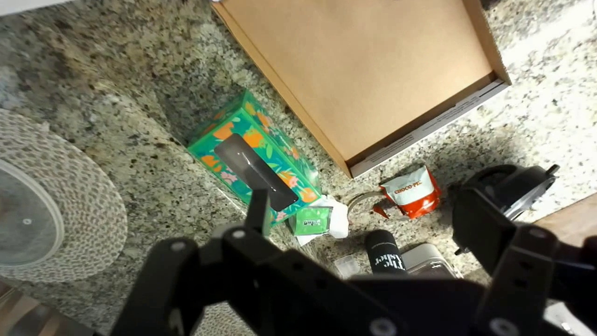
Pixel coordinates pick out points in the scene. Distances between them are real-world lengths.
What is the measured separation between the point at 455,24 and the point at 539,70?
0.19 m

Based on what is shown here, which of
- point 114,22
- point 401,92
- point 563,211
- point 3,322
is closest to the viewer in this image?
point 114,22

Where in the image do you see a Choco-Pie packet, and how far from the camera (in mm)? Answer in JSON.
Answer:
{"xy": [413, 192], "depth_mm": 700}

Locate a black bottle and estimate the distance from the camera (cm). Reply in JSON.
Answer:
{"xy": [384, 252], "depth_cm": 76.2}

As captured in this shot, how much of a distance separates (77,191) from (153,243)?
158 mm

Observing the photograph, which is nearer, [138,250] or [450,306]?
[450,306]

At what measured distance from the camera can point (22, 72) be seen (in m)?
0.47

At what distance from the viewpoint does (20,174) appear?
1.730 feet

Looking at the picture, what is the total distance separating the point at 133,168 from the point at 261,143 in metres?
0.21

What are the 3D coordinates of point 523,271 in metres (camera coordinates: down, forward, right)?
(0.027, 0.090, 0.058)

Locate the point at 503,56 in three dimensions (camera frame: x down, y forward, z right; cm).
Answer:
(-19.6, 59.7, 35.5)

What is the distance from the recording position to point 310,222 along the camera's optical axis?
734 mm

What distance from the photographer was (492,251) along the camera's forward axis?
0.426 ft

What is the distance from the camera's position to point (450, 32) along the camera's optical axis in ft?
1.87

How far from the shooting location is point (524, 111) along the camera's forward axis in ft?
2.15

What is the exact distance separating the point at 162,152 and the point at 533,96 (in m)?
0.67

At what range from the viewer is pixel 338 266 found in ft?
2.85

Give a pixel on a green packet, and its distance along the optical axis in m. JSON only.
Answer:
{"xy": [312, 221], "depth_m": 0.734}

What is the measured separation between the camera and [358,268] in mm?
878

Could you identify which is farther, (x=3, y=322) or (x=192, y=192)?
(x=3, y=322)
